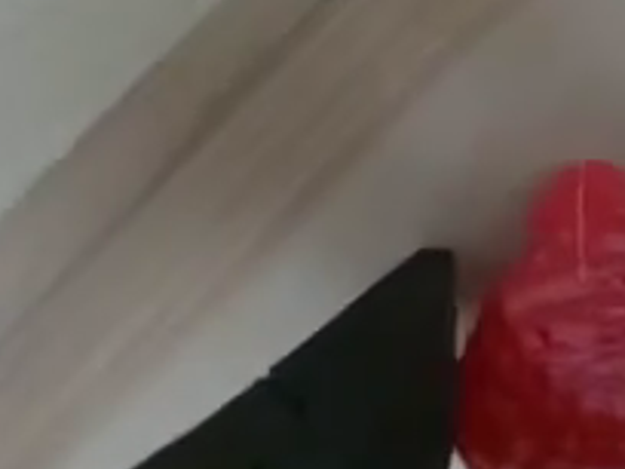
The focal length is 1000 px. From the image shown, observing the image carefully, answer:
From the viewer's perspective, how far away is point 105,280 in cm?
10.6

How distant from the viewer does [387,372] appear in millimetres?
78

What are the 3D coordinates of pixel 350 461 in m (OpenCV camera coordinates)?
(0.003, 0.014, 0.065)

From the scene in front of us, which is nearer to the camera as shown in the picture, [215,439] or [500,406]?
[215,439]

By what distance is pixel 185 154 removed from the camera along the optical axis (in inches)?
3.91

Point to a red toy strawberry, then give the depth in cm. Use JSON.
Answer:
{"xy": [602, 350], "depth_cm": 9.0}

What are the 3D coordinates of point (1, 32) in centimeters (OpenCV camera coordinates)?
(-2.6, -1.8, 9.2)

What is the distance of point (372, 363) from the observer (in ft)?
0.26

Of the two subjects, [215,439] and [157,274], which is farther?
[157,274]

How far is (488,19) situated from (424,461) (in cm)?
4.1

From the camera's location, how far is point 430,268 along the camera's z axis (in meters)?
0.10

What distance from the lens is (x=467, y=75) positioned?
96 mm

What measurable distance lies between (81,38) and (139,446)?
0.05 metres

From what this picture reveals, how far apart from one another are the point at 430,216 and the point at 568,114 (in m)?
0.02

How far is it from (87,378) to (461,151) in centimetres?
4.6

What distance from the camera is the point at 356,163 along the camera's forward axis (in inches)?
3.97

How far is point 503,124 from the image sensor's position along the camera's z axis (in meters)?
0.10
